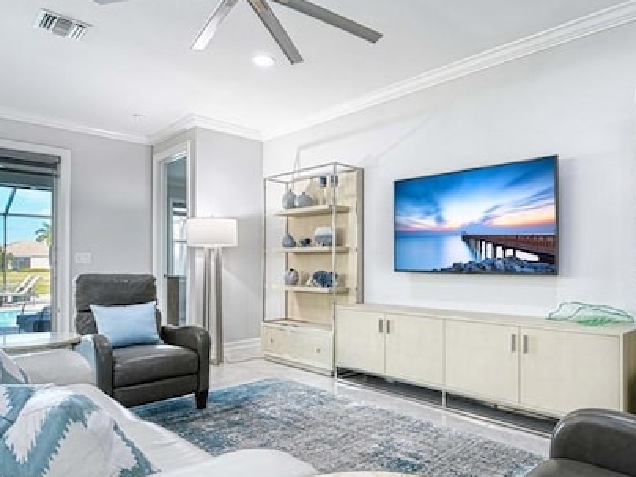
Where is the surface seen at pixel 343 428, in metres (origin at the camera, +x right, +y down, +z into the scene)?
(0.18, 1.23, 2.98)

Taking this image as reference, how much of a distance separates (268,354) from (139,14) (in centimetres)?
331

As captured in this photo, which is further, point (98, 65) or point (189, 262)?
point (189, 262)

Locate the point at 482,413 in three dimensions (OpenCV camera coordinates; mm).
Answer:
(1170, 1240, 3193)

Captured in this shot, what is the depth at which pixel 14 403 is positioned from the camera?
1050mm

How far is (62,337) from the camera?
10.6ft

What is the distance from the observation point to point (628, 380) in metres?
2.45

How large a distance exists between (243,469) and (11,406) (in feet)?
1.65

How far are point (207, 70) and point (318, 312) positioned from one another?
2.58 m

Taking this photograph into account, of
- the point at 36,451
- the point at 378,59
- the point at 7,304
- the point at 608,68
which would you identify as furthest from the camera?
the point at 7,304

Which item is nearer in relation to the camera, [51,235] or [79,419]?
[79,419]

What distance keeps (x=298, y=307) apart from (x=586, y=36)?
3719mm

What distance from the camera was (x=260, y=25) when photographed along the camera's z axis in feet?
10.7

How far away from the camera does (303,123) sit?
5.34 metres

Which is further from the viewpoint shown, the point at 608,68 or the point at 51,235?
the point at 51,235

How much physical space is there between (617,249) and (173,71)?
12.0ft

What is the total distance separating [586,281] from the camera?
295 cm

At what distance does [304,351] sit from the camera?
15.0 ft

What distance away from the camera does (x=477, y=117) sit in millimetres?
3633

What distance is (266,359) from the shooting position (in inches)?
200

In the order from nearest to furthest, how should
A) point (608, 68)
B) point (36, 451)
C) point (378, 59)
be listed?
point (36, 451)
point (608, 68)
point (378, 59)

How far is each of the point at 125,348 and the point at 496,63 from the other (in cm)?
346

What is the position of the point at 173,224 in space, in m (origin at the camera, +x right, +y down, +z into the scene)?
(-1.77, -0.17, 6.07)
